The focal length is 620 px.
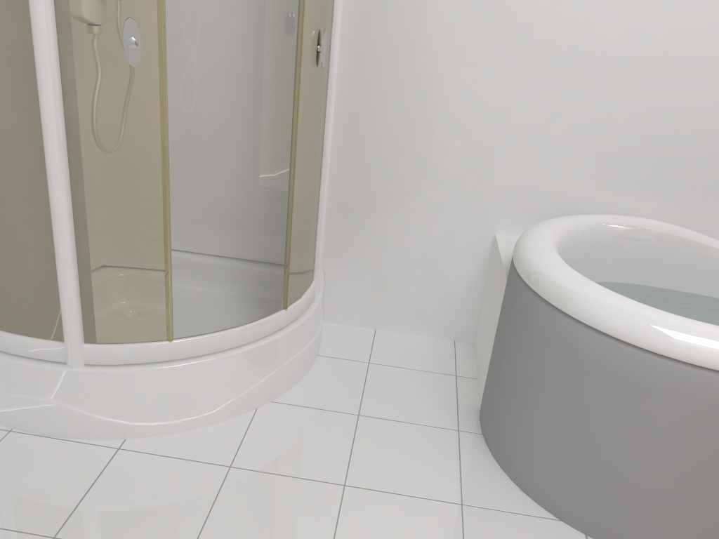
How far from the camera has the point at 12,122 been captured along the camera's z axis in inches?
59.4

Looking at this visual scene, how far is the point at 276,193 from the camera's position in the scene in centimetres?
243

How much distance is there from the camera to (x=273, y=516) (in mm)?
1634

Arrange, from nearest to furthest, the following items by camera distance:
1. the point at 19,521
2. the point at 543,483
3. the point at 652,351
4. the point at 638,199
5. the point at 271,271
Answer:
1. the point at 652,351
2. the point at 19,521
3. the point at 543,483
4. the point at 638,199
5. the point at 271,271

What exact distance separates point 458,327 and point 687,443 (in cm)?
117

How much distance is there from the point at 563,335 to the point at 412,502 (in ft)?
2.04

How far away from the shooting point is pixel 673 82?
2121 mm

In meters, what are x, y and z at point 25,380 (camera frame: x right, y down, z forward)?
(-0.95, 0.31, 1.77)

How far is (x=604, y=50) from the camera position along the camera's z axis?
6.92ft

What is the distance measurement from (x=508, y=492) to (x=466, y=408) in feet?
1.30

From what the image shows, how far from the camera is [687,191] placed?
7.39 ft

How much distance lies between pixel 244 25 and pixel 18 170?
39.3 inches

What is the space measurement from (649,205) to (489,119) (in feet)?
2.22

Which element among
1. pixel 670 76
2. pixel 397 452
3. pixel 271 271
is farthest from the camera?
pixel 271 271

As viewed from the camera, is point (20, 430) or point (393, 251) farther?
point (393, 251)

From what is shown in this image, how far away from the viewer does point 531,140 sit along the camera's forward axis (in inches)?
88.6

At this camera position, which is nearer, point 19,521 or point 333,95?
point 19,521

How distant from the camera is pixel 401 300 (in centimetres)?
256

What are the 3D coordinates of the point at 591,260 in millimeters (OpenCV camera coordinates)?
(807, -31, 2166)

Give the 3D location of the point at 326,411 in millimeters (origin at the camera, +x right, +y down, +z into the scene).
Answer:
(-109, 473, 2071)

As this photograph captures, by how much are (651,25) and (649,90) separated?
21 centimetres

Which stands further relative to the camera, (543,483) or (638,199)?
(638,199)

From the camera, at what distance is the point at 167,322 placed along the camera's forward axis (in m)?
1.77
